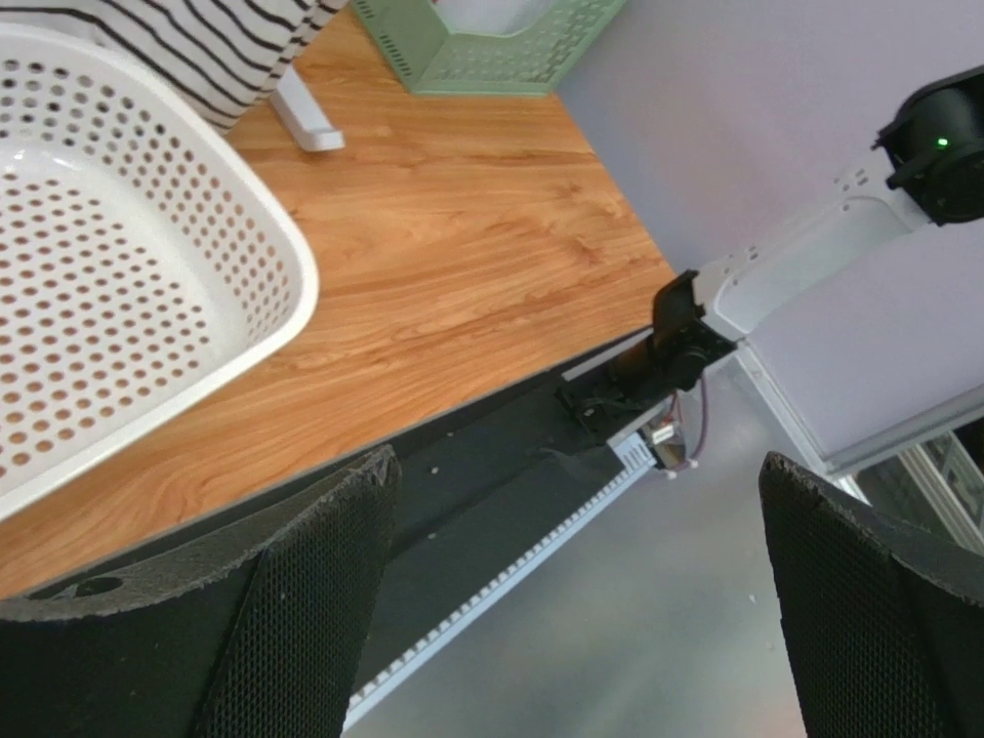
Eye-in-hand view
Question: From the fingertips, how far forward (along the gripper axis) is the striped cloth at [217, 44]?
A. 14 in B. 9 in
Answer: A

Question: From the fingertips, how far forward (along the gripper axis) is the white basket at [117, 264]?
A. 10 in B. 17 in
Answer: A

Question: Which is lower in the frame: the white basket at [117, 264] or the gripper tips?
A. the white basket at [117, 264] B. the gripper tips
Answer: B

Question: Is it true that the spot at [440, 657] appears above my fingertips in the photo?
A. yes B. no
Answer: B

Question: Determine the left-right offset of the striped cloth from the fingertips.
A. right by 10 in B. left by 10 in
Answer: B

